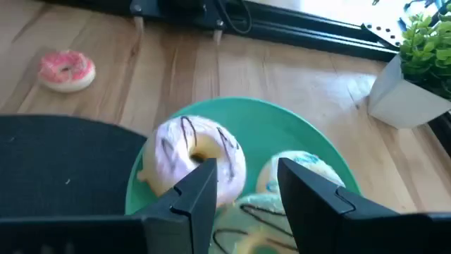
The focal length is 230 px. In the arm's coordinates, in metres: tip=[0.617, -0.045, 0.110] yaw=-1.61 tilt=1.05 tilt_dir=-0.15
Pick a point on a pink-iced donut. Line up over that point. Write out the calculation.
Pink-iced donut: at (194, 159)
Spot straight below the gripper: (228, 209)
Gap right in the picture ≈ -0.026 m
Gap up in the picture ≈ 0.037 m
Picture right, in the arm's axes = (cos(yaw), sin(yaw)) = (cos(-1.61), sin(-1.61)) = (-0.039, -0.999)
Picture up, in the arm's axes = (-sin(yaw), cos(yaw)) = (0.999, -0.039)
Move = gap right * picture right + gap up * picture up = -0.026 * (-0.039, -0.999) + 0.037 * (0.999, -0.039) = (0.038, 0.025) m
Target = tip + move = (0.617, -0.045) + (0.038, 0.025) = (0.655, -0.020) m
Length of the move = sqrt(0.038^2 + 0.025^2) = 0.045 m
Lined up already (within 0.02 m)? 0.045 >= 0.02, so no
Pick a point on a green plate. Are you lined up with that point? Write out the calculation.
Green plate: at (310, 144)
Spot straight below the gripper: (228, 209)
Gap right in the picture ≈ 0.086 m
Gap up in the picture ≈ 0.077 m
Picture right, in the arm's axes = (cos(yaw), sin(yaw)) = (cos(-1.61), sin(-1.61)) = (-0.039, -0.999)
Picture up, in the arm's axes = (-sin(yaw), cos(yaw)) = (0.999, -0.039)
Move = gap right * picture right + gap up * picture up = 0.086 * (-0.039, -0.999) + 0.077 * (0.999, -0.039) = (0.074, -0.089) m
Target = tip + move = (0.617, -0.045) + (0.074, -0.089) = (0.691, -0.134) m
Length of the move = sqrt(0.074^2 + (-0.089)^2) = 0.116 m
Lined up (within 0.02 m)? 0.116 >= 0.02, so no
